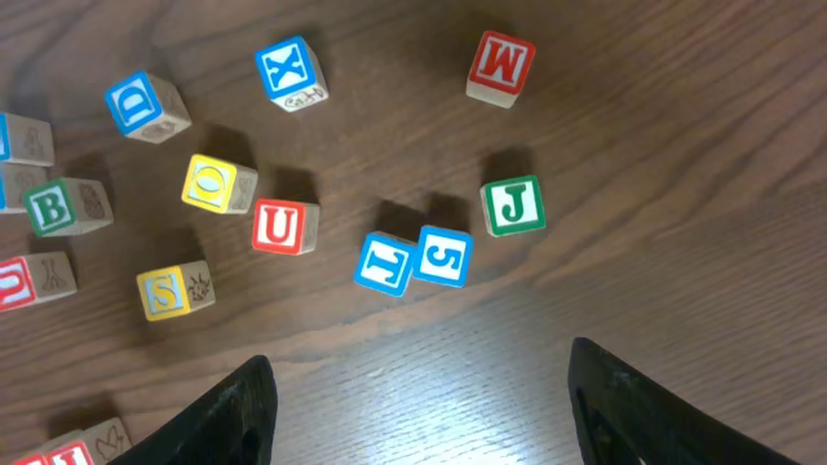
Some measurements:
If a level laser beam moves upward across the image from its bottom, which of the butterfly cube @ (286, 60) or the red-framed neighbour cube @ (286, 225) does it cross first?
the red-framed neighbour cube

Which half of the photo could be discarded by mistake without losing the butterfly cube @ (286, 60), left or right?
right

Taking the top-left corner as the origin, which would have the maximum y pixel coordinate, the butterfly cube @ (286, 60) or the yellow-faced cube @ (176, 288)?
the yellow-faced cube

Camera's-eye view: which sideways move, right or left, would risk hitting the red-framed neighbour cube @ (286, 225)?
left

